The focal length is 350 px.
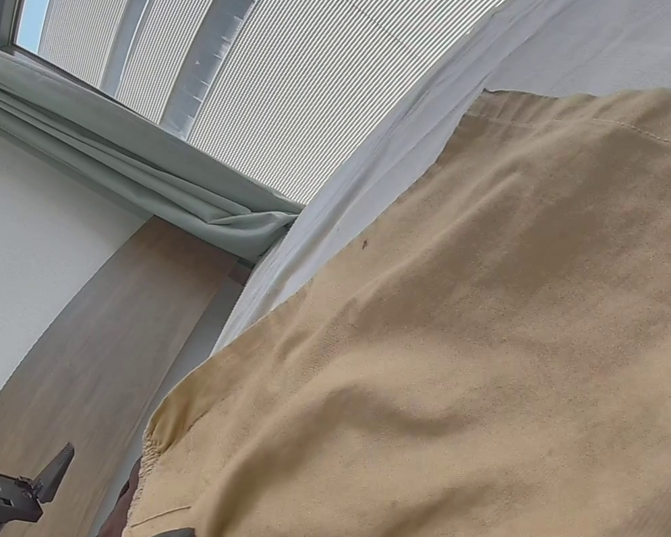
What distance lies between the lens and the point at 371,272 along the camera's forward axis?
197 mm

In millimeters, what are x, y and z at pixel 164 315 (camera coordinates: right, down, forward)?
(-569, 136, 1099)

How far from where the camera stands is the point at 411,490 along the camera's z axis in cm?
7.4

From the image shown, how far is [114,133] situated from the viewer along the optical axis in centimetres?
112.4

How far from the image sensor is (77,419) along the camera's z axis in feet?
2.442

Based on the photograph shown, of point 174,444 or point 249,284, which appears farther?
point 249,284

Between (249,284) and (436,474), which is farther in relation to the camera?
(249,284)

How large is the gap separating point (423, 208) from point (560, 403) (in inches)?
5.69

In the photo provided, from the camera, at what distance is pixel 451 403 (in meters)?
0.088

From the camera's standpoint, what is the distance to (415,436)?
90 mm

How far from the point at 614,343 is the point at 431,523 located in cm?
6.1

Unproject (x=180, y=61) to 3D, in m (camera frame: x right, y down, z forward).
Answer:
(-0.510, -0.712, 1.085)

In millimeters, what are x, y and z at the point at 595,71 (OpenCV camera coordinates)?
(136, -115, 155)

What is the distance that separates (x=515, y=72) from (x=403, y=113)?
16.36 inches

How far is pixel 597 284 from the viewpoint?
7.7 cm

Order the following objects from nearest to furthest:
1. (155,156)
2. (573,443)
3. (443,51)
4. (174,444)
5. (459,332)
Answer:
(573,443), (459,332), (174,444), (443,51), (155,156)

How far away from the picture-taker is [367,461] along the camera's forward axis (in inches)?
3.72

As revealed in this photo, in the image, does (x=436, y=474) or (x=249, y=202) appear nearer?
(x=436, y=474)

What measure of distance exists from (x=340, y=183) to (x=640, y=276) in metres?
0.800

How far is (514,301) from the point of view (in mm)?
96

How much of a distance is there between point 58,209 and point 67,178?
18.5 cm

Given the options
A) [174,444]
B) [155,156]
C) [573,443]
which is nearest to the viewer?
[573,443]

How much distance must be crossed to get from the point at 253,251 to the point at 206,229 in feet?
0.623
